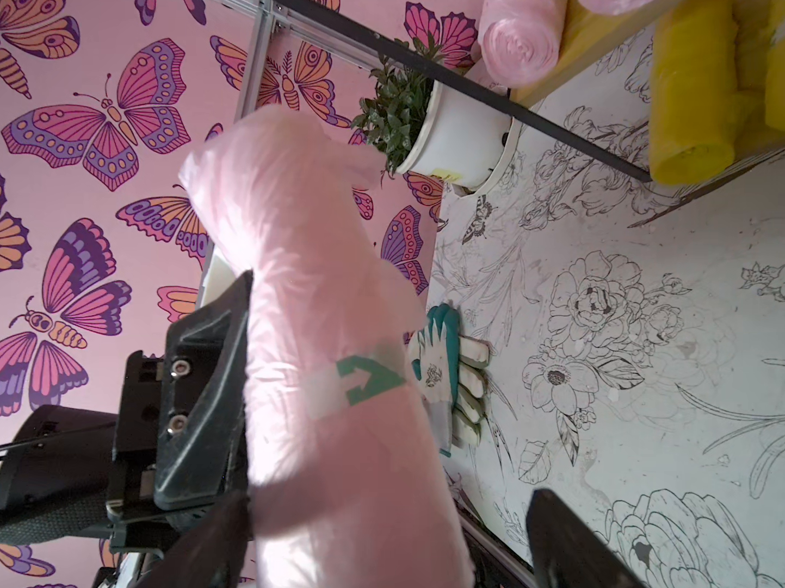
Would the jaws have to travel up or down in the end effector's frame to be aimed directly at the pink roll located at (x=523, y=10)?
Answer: up
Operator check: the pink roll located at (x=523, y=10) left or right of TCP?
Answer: right
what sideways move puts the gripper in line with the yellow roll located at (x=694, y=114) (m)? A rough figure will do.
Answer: 0.21 m right
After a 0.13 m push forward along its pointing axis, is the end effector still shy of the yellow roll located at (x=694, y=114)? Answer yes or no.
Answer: yes
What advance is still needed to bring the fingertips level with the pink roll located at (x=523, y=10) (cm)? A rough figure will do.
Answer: 18 cm
